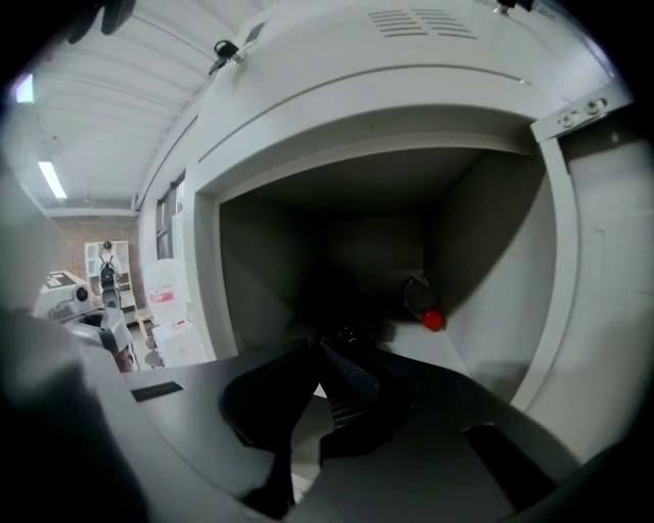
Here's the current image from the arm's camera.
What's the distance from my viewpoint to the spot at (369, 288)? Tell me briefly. 44.7 cm.
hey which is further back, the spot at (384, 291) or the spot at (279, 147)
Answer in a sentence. It's the spot at (384, 291).
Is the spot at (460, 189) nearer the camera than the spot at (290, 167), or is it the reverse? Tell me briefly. Looks like the spot at (290, 167).
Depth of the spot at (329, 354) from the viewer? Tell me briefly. Roughly 8.9 cm.
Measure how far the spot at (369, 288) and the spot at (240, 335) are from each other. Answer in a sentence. That's roughly 36.7 cm.
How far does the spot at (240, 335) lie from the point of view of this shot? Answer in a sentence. I'd estimate 16.5 cm.
